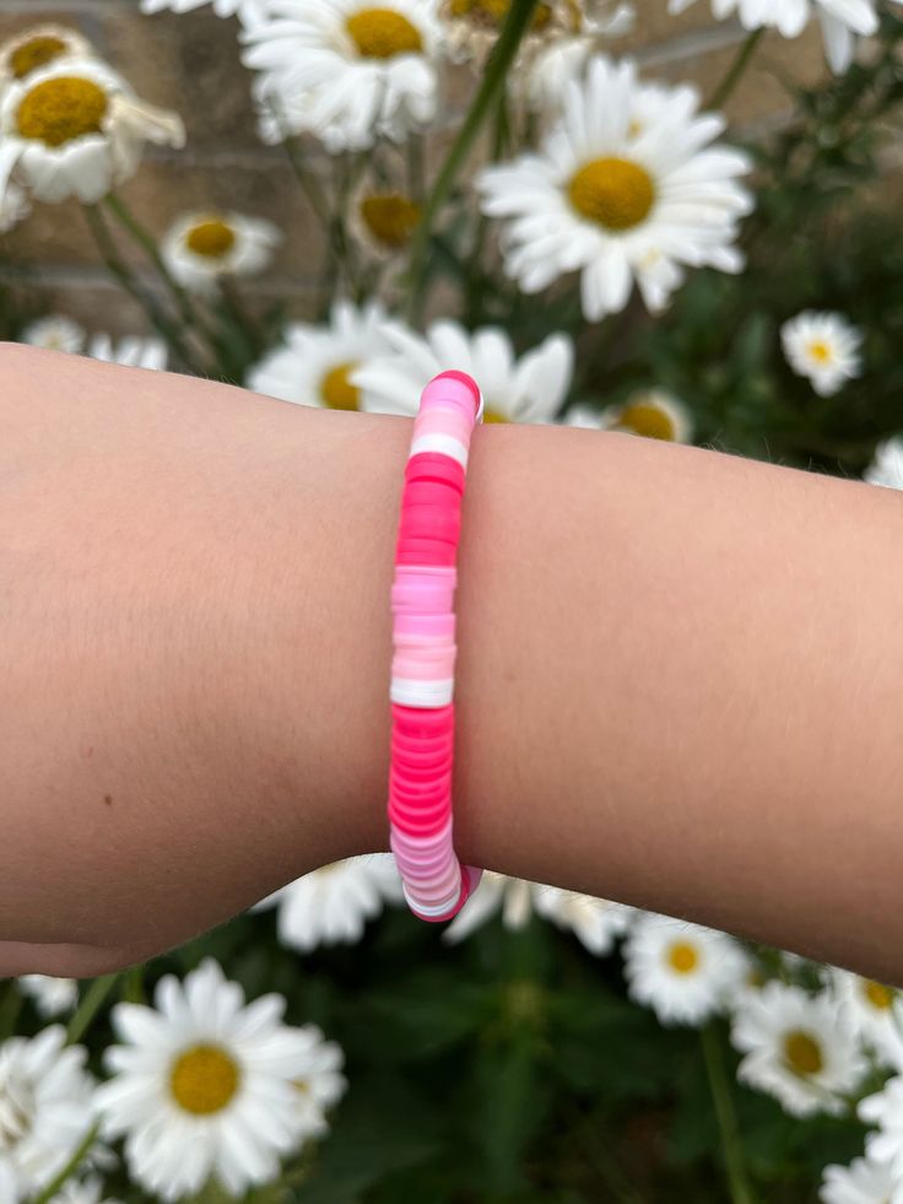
Of the yellow flower center located at (x=61, y=111) and point (x=15, y=473), the camera is closer to point (x=15, y=473).
Looking through the camera, the daisy flower located at (x=618, y=195) is about 40cm away.
Between point (x=849, y=647) and point (x=892, y=275), the one closer to the camera is point (x=849, y=647).
The depth at point (x=541, y=636) is 26cm.
The 3D distance between the daisy flower located at (x=618, y=195) and point (x=541, y=636) comes to 18cm.
